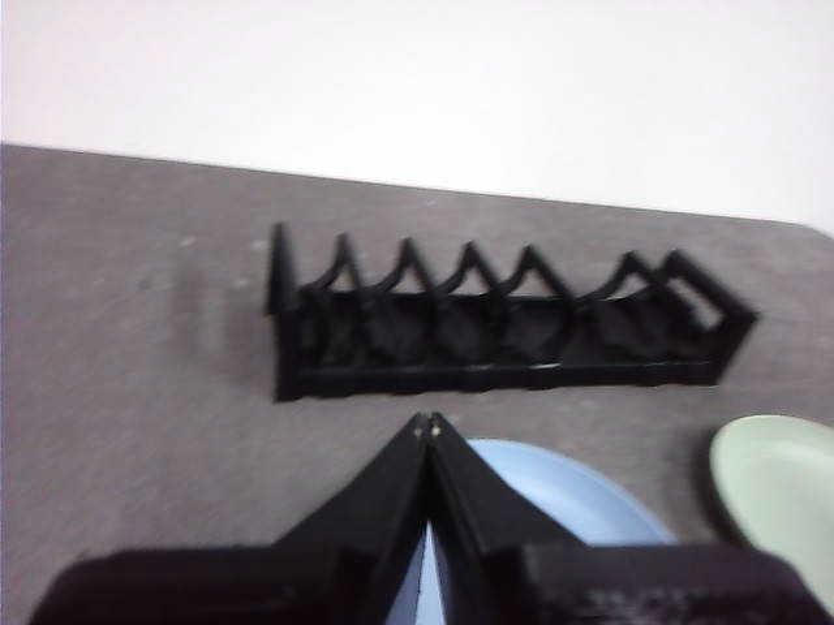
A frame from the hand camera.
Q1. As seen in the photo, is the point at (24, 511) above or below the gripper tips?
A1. In the photo, the point at (24, 511) is below the gripper tips.

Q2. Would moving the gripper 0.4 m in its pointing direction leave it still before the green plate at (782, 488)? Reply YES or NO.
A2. NO.

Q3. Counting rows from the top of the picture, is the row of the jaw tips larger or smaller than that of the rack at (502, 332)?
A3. The row number is larger for the jaw tips.

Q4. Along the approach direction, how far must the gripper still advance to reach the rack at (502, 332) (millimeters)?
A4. Looks like 297 mm.

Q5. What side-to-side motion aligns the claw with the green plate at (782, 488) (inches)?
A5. Should be 10.3 in right.

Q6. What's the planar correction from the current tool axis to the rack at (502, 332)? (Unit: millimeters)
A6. Go 57 mm right and 98 mm down.

